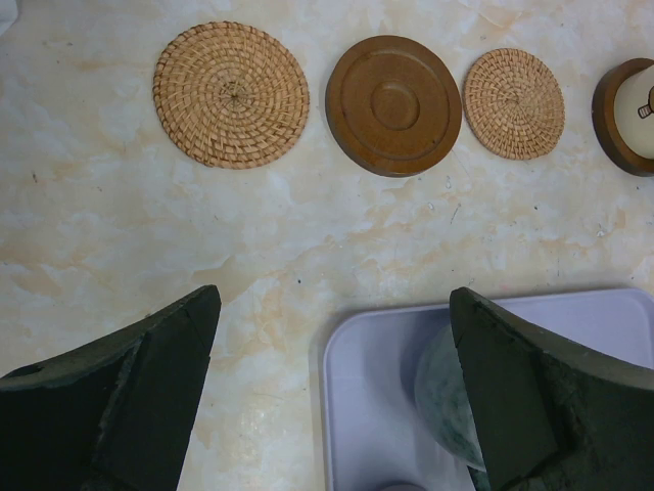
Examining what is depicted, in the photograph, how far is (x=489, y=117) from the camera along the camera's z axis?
32.8 cm

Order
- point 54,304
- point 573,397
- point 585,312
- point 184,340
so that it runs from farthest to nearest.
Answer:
point 585,312 → point 54,304 → point 184,340 → point 573,397

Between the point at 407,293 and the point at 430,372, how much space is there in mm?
68

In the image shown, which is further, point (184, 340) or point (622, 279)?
point (622, 279)

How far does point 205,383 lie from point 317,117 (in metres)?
0.20

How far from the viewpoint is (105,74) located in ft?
0.86

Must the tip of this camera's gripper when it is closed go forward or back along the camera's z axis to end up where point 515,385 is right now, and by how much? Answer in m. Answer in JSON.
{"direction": "back", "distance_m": 0.054}

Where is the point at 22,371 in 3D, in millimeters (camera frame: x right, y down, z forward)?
(-59, 24, 75)

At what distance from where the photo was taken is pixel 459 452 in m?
0.24

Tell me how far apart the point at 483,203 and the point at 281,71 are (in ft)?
0.62

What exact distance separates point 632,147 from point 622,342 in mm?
172

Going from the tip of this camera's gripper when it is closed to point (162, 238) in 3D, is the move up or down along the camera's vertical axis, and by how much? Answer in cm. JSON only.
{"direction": "up", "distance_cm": 2.4}

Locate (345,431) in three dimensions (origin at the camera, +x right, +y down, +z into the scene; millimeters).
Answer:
(10, 130, 280)

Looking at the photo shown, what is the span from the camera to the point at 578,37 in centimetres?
36.3

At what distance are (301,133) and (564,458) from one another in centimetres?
25.8

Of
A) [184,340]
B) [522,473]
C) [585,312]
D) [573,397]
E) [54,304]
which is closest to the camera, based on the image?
[573,397]

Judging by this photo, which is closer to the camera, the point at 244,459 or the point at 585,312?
the point at 244,459

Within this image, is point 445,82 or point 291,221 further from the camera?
point 445,82

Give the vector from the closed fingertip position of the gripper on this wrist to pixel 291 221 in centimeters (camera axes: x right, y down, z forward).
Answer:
(-3.0, -3.7, 13.7)

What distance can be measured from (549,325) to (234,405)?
25.6 centimetres

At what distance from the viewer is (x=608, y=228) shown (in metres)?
0.35

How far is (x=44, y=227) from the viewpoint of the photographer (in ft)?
0.81

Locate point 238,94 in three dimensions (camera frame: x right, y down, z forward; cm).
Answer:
(-6.6, -10.6, 27.9)

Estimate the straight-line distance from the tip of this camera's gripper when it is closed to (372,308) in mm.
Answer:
151

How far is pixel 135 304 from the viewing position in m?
0.26

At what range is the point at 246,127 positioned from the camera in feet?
0.92

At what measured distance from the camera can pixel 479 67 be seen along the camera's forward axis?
33.0cm
